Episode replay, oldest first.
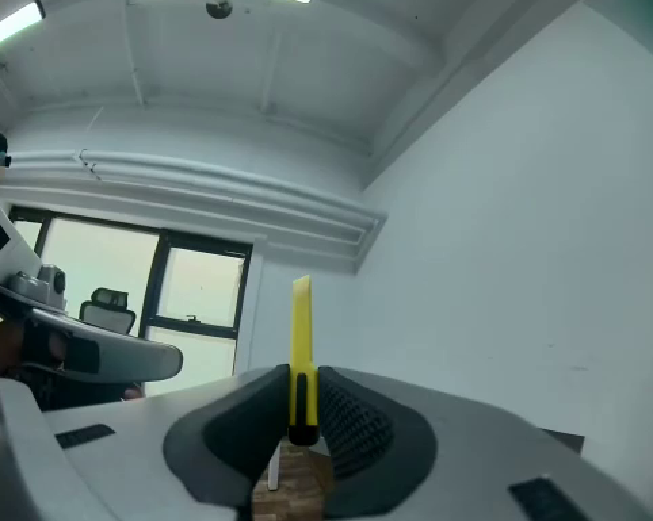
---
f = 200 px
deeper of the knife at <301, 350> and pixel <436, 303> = Pixel <436, 303>
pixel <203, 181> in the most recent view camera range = 4.9 ft
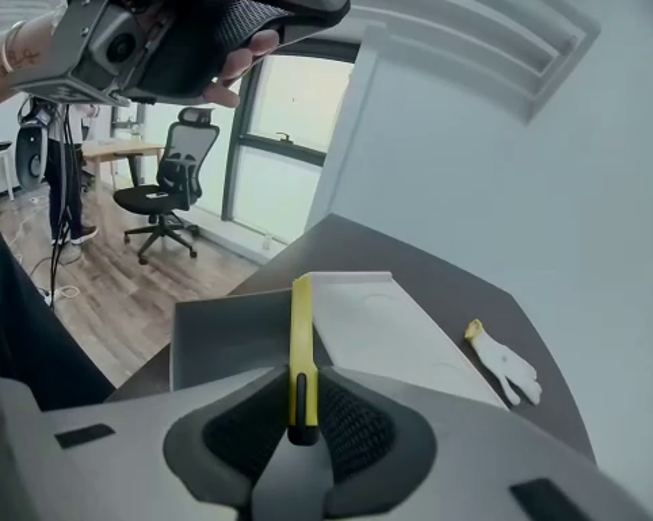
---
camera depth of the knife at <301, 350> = 0.4 ft
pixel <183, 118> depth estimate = 4.6 ft
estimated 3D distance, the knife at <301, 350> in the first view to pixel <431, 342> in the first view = 4.4 ft
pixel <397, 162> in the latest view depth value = 4.0 ft
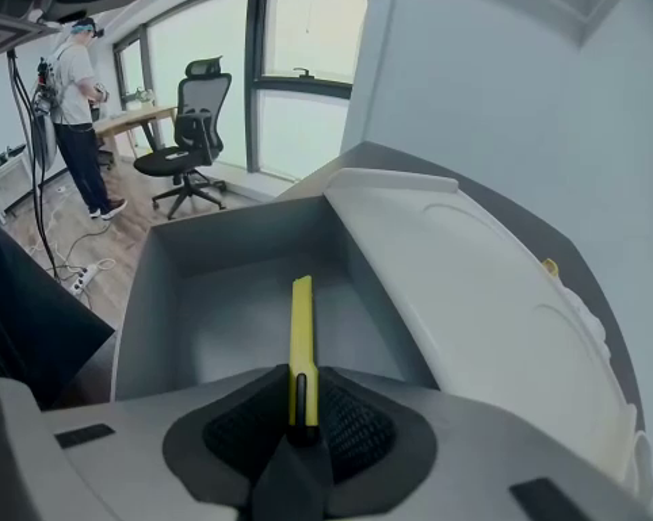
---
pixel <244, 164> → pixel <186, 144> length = 2.3 ft
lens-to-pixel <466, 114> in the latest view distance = 2.9 ft
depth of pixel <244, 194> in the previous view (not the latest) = 6.5 ft
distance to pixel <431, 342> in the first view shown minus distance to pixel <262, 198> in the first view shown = -1.7 ft
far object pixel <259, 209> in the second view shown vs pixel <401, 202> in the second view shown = Pixel <259, 209> in the second view shown
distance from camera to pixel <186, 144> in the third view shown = 4.6 ft
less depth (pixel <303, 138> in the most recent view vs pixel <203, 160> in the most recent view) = Pixel <203, 160> in the most recent view
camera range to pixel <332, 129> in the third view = 5.0 ft
